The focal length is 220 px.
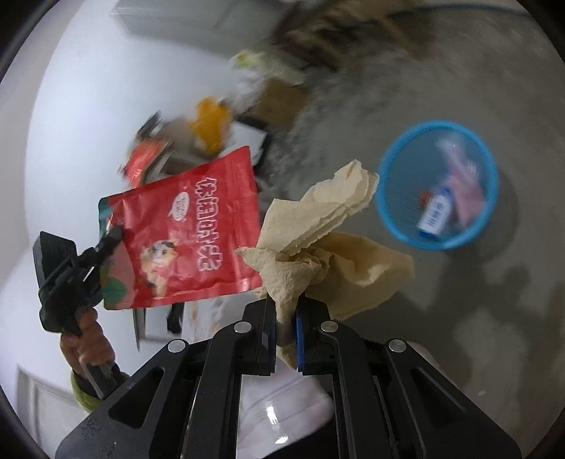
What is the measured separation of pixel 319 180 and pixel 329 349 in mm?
980

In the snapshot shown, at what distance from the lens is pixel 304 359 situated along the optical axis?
0.214ft

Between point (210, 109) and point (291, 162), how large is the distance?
0.869 m

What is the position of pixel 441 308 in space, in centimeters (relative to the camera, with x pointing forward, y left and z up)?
(44.4, -39.9, -19.5)

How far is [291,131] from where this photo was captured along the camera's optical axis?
131.0 centimetres

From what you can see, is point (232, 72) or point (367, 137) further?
point (232, 72)

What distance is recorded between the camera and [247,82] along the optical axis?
116.2cm

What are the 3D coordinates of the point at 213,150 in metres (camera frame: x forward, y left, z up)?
(1.549, 0.588, 0.653)

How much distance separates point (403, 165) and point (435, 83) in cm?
47.7

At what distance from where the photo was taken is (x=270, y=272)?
0.097 metres

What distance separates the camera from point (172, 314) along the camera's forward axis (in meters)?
1.235

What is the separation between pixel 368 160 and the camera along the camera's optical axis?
0.771 m

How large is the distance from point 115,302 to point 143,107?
6.745 feet

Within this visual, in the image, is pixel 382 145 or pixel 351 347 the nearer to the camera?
pixel 351 347

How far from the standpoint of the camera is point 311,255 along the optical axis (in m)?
0.106

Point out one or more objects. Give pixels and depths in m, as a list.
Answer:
- blue trash basket [392,219]: 0.396 m

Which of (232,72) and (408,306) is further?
(232,72)

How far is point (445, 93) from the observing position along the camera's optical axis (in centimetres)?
49.2
